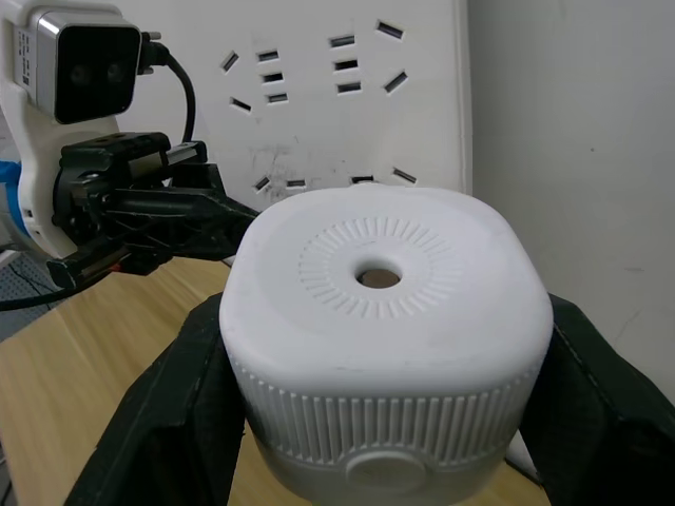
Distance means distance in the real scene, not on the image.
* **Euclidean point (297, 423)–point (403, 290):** 28 mm
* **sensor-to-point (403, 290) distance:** 72 mm
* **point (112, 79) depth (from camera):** 171 mm
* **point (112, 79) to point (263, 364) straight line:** 164 mm
